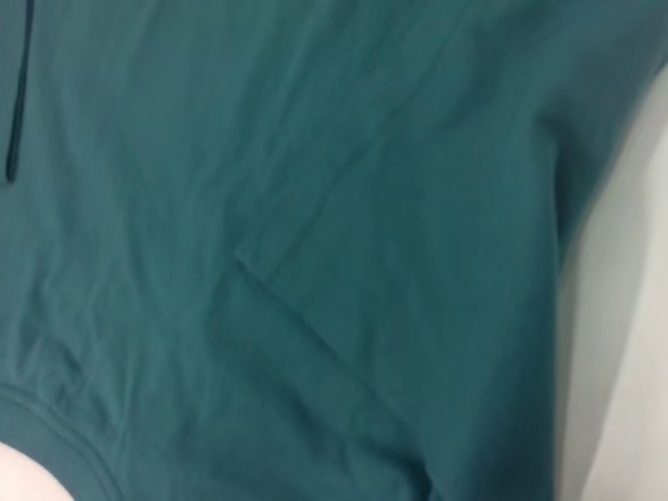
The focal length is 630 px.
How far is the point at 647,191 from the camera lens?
198 mm

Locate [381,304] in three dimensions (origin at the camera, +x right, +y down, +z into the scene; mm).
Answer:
(15, 19, 233)

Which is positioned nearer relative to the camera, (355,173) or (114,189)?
(355,173)

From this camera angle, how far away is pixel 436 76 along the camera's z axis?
238 mm

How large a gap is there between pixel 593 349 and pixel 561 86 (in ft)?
0.282

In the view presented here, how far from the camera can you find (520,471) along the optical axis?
20.0cm

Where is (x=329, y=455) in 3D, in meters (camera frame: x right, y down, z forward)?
(-0.004, 0.074, 0.233)

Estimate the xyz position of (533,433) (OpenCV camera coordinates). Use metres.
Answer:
(0.061, 0.057, 0.201)

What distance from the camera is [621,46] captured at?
20.5cm

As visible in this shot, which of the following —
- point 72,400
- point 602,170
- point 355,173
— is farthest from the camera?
point 72,400

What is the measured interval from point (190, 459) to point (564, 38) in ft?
0.705

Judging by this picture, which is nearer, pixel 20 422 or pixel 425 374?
pixel 425 374

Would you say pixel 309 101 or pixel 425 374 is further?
pixel 309 101

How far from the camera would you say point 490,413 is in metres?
0.205

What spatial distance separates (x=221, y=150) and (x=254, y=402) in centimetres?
11.3

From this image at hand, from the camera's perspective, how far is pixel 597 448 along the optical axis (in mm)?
194

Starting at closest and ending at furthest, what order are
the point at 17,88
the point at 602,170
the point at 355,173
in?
1. the point at 602,170
2. the point at 355,173
3. the point at 17,88

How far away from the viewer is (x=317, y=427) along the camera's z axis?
0.237 metres

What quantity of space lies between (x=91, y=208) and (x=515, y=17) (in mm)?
219

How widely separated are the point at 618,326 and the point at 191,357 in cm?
16.9

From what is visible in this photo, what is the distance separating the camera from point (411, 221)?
0.233m

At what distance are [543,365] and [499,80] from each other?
0.328 ft

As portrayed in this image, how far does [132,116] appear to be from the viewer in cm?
32.0
